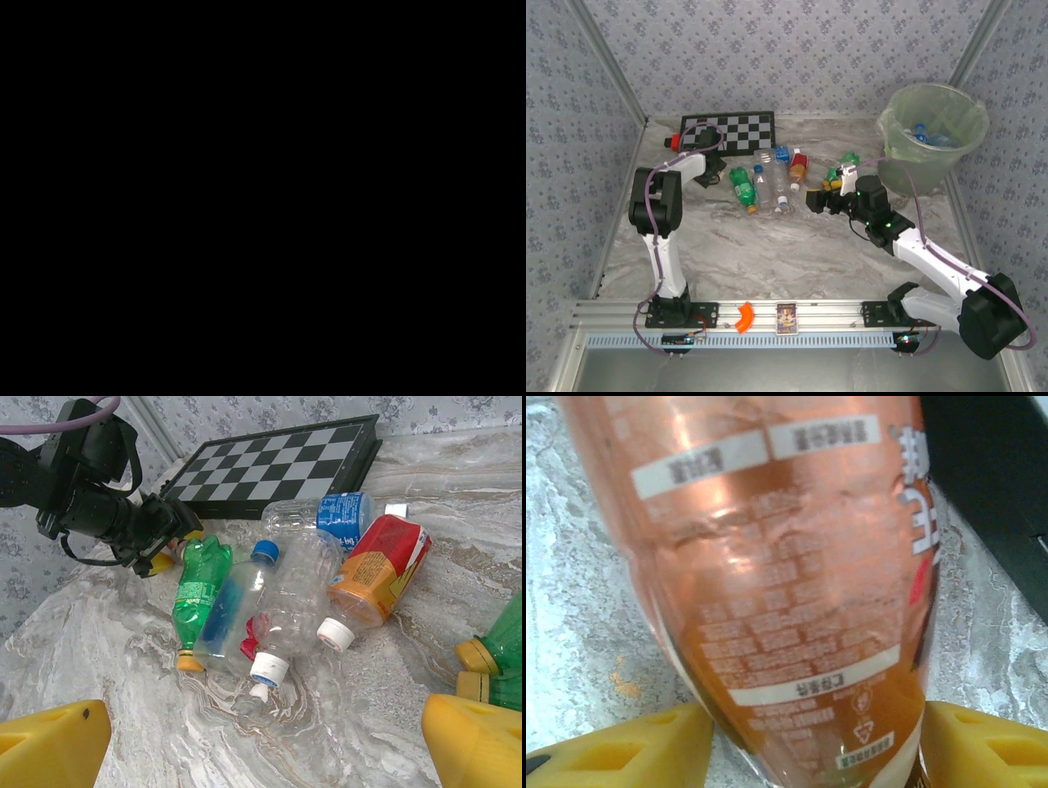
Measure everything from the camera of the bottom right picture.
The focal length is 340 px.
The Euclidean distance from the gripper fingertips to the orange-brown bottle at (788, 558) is 0.06 m.
